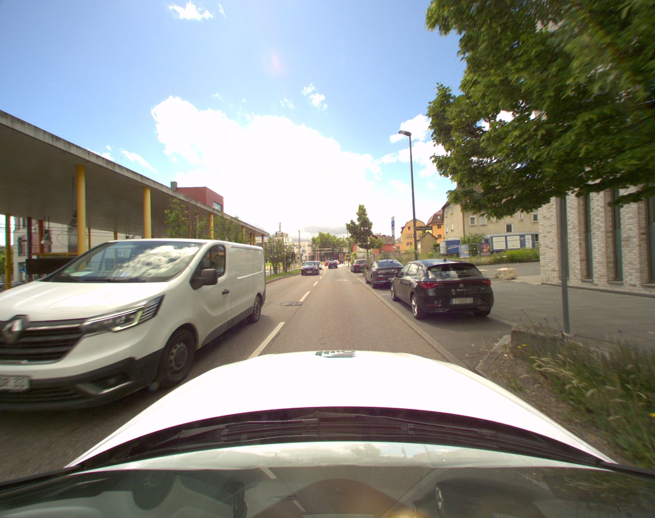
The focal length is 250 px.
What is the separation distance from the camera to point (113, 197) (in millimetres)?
13073

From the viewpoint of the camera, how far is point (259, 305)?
21.0ft

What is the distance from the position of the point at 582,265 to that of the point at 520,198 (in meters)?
9.10

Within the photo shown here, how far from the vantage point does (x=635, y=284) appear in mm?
7256

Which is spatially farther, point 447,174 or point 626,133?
point 447,174

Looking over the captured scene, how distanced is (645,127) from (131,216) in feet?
75.9

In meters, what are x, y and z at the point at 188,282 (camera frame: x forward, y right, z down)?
(3.41, -1.99, 0.34)

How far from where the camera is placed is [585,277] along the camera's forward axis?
8.92 meters

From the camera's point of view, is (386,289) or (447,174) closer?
(447,174)

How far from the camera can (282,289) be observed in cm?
1285

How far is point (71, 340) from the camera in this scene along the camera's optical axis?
2598 mm

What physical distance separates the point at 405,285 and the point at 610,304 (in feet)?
17.1

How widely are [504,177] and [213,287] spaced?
4.22 meters

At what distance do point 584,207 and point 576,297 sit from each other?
12.2 ft

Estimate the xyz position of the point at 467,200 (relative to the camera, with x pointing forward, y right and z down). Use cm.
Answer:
(374, 206, -86)

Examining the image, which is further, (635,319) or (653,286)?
(653,286)

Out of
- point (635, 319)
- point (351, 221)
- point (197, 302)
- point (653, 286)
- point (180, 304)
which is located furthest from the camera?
point (351, 221)

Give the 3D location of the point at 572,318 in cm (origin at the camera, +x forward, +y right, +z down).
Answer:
(537, 527, 131)

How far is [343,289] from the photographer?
490 inches

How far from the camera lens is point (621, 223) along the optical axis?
298 inches

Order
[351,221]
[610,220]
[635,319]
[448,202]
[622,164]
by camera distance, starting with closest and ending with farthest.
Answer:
[622,164] → [448,202] → [635,319] → [610,220] → [351,221]

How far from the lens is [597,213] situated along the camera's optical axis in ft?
27.1

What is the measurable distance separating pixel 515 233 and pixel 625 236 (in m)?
31.1
